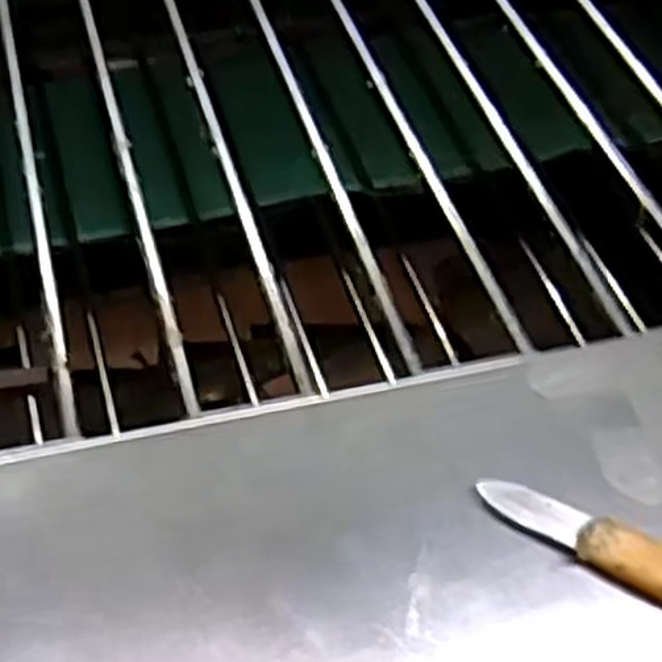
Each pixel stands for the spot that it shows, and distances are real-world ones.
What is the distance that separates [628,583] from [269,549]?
0.562 feet

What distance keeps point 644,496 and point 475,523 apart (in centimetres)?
9.3

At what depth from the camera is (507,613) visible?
465 mm

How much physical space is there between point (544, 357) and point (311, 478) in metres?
0.17

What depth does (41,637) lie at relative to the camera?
0.43 meters

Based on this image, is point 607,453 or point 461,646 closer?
point 461,646

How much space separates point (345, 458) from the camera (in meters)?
0.51

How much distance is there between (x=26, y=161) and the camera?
0.67 metres

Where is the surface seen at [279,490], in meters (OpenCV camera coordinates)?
(-0.027, 0.082, 0.484)

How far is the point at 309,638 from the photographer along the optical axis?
445 mm

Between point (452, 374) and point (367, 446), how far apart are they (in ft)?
0.28

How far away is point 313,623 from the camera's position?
45.0cm

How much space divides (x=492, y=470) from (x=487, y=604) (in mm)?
80

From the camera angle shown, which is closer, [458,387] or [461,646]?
[461,646]

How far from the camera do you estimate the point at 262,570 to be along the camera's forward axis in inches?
18.13

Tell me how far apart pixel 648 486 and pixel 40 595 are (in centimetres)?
31.7

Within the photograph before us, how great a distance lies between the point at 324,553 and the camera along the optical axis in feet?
1.55

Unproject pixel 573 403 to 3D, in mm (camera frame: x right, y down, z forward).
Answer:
(132, 41, 558)

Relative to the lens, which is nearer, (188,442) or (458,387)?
(188,442)

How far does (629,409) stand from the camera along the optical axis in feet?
1.83

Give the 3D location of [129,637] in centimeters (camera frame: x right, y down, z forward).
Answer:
(-9.5, 14.5, 43.3)
